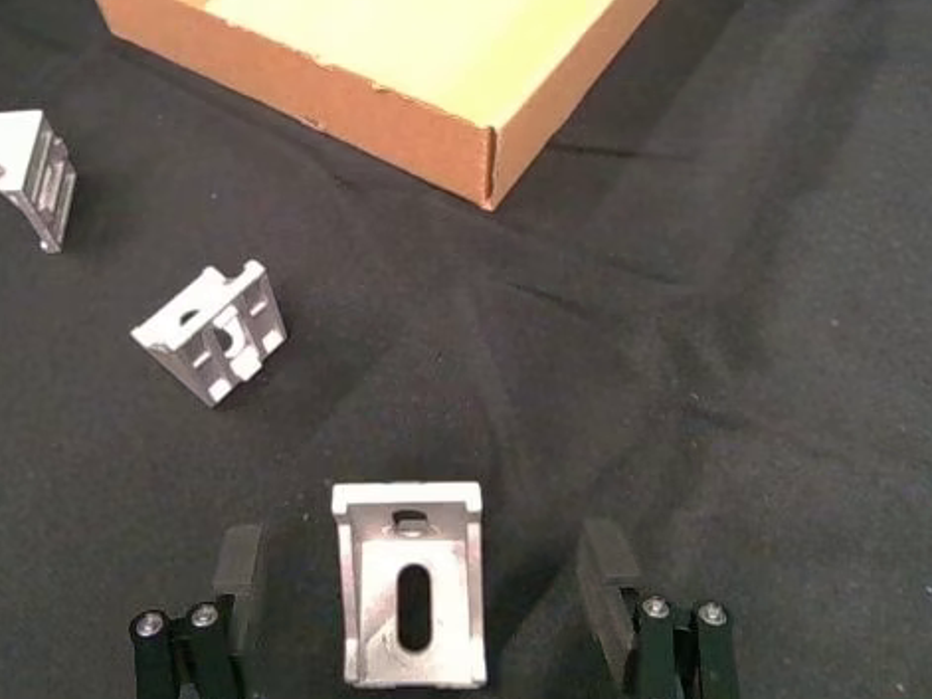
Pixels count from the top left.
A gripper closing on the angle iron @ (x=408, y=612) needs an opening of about 3 cm.
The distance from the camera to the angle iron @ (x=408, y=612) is 20 cm.
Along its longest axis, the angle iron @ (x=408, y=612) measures 5 cm.
